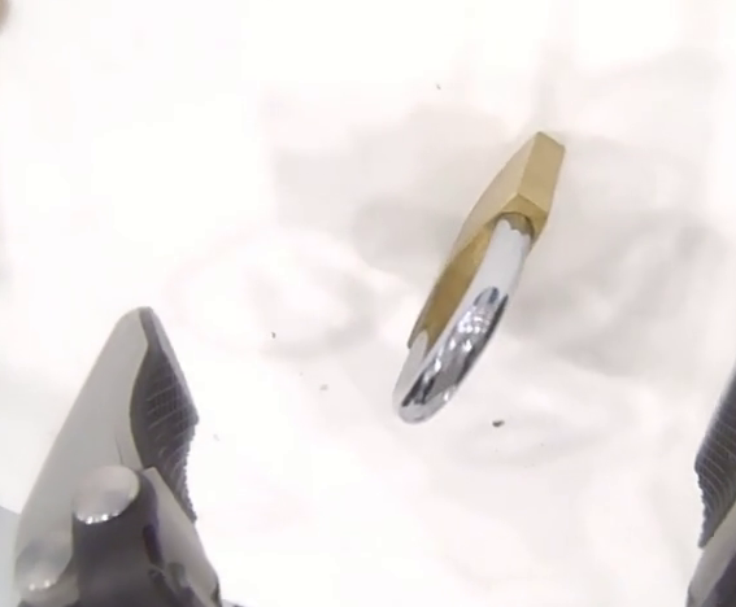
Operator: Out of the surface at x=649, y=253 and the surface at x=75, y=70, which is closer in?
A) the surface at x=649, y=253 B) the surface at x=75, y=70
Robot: A)
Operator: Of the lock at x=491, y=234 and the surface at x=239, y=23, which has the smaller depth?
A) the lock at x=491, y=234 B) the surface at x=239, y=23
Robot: A)
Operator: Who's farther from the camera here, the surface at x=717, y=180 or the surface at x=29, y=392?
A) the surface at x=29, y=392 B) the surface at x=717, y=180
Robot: A)
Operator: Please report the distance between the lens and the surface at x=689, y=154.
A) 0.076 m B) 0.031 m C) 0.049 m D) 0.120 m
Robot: D)
